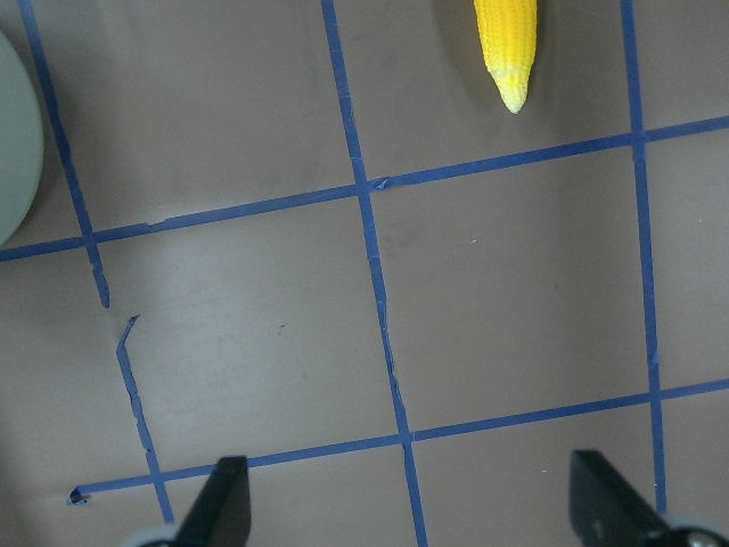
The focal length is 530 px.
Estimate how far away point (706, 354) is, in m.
0.48
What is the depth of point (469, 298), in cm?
47.2
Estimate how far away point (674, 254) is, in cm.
46.3
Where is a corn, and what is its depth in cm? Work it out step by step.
Position in the image: (507, 22)
Endpoints: (484, 56), (533, 56)
Size in pixels = 533 - 484 = 49 px
Real size ≈ 3.6 cm
Depth = focal length × real size / size in pixels = 530 × 3.6 / 49 = 38.9 cm
